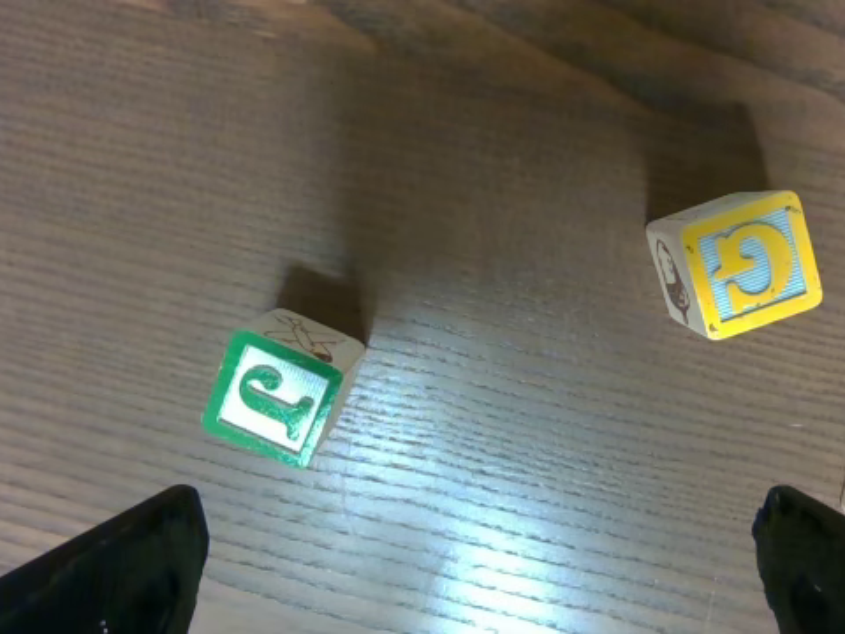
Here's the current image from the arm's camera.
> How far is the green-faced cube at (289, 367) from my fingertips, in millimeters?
70 millimeters
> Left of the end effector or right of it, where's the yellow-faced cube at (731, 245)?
Right
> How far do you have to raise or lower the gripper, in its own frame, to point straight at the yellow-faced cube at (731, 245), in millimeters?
Up 27 millimeters
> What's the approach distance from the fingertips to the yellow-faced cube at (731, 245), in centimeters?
6.1 centimeters
